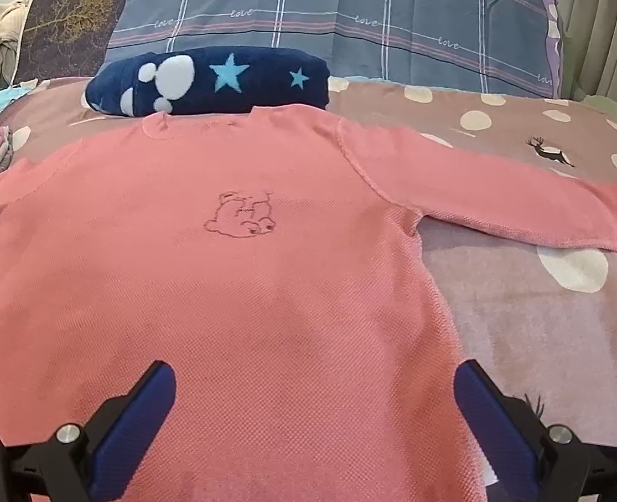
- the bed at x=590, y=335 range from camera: 16 centimeters.
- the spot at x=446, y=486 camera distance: 11 centimeters.
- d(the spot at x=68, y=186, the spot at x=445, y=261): 32 centimeters.
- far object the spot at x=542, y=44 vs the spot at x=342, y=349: The spot at x=542, y=44.
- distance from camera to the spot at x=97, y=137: 33 centimeters.
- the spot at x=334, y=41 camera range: 78 centimeters.
